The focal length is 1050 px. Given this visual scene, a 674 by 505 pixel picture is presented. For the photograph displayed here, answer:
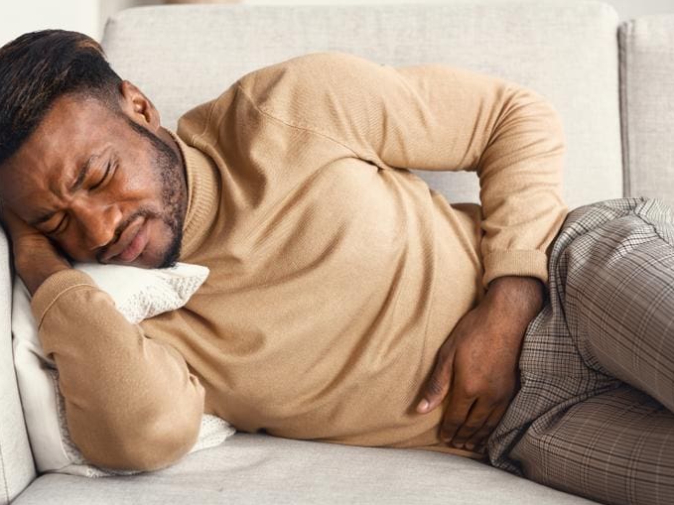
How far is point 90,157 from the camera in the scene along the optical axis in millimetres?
1303

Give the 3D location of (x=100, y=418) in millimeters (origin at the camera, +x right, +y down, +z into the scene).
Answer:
(-270, 190, 1192)

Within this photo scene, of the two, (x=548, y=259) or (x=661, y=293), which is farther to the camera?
(x=548, y=259)

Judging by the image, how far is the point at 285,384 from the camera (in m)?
1.37

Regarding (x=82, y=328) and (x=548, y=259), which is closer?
(x=82, y=328)

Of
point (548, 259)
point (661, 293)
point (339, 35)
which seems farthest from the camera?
point (339, 35)

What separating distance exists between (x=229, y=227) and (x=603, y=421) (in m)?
0.55

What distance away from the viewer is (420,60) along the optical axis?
1.77 m

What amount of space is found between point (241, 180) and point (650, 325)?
60cm

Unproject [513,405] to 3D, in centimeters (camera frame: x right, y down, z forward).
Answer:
(23, 20, 136)

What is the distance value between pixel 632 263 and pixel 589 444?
23cm

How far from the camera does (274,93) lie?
1.48 m

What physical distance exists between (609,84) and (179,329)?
2.88 ft

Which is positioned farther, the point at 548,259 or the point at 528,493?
the point at 548,259

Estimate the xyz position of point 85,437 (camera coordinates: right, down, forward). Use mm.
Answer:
(-292, 214, 1210)

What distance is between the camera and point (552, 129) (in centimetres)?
157

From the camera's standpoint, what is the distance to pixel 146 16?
1836mm

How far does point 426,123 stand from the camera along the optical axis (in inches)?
59.9

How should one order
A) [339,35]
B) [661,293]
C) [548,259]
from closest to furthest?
[661,293] → [548,259] → [339,35]

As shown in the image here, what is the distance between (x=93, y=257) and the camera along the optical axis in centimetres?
136

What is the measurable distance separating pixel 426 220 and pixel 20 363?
586 millimetres

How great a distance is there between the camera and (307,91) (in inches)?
58.5

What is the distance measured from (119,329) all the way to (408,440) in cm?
44
